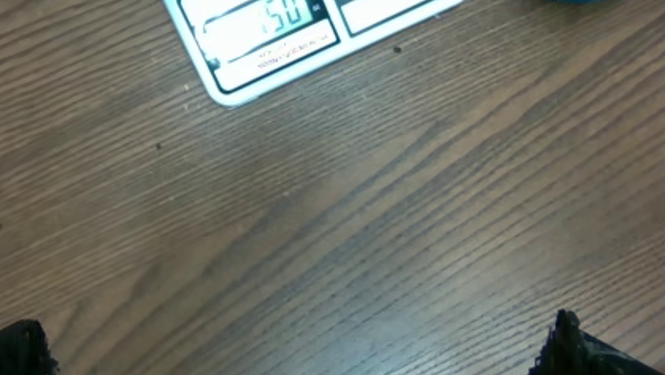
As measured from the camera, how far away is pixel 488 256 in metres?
0.308

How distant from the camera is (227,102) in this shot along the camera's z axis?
26.8 centimetres

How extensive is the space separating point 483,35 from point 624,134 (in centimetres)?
10.2

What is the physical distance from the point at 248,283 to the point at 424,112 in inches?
5.50

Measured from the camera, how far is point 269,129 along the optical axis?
0.286 m

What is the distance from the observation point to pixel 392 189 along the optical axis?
0.974ft

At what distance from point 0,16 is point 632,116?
0.359 m

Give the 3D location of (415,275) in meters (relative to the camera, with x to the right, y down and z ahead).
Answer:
(0.047, 0.051, 0.305)

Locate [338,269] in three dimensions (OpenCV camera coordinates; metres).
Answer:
(0.003, 0.047, 0.300)

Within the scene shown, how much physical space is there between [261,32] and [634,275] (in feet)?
0.854

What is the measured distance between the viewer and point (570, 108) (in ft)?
0.989

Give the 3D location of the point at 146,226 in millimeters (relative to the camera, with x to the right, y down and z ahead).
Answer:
(-105, 22, 286)

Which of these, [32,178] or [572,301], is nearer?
[32,178]

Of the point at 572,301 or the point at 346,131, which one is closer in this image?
the point at 346,131

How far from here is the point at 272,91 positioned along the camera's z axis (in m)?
0.283

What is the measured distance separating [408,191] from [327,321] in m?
0.089

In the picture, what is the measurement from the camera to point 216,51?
0.855 ft

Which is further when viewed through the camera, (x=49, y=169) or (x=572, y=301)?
(x=572, y=301)

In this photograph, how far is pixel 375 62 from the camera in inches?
11.30

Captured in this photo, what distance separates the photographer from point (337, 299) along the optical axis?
0.990ft

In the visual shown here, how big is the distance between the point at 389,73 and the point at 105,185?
0.558ft
